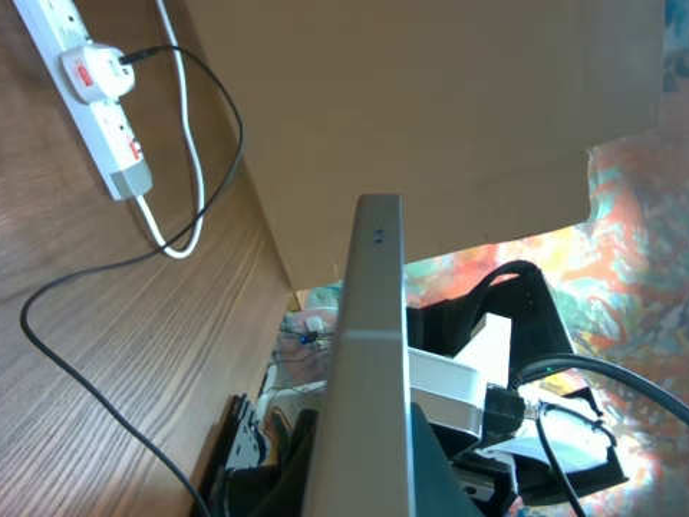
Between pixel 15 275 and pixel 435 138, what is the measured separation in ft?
2.293

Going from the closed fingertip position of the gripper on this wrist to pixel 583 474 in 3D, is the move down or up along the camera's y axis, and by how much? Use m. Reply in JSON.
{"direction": "down", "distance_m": 0.173}

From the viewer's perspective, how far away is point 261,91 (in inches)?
33.77

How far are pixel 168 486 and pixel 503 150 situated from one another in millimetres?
761

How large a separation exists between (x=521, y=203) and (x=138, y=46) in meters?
0.715

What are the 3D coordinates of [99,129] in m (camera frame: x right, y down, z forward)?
(-0.245, -0.129, 0.481)

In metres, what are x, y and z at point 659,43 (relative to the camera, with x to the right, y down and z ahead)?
(0.554, -0.378, 0.776)

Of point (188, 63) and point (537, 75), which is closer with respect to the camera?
point (188, 63)

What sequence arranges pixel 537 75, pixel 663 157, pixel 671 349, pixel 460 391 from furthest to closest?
1. pixel 671 349
2. pixel 663 157
3. pixel 537 75
4. pixel 460 391

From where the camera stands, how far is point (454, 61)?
809mm

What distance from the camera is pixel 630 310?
2.652 metres

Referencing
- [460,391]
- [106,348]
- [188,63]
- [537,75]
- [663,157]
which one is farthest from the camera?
[663,157]

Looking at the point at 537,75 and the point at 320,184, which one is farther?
the point at 320,184

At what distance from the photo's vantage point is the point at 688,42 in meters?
2.050

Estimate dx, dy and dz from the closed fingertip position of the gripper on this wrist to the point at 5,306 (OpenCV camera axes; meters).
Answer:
(-0.259, 0.002, 0.267)

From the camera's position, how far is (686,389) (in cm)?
285.8

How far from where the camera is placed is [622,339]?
108.05 inches

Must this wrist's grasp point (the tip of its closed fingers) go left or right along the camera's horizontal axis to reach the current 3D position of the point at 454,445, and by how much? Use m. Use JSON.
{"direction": "right", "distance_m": 0.034}

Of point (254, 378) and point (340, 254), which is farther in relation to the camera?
point (340, 254)

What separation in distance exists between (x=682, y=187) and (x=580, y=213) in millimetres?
1921

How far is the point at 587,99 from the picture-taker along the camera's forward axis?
2.706 ft

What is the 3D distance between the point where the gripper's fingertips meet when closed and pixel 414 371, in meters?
0.063

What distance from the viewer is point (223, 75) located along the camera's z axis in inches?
33.46

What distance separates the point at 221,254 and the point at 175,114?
216 millimetres

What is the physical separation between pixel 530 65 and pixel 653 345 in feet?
8.693

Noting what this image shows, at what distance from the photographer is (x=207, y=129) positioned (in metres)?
0.784

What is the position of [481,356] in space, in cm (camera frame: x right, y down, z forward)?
(5.1, 3.6, 16.9)
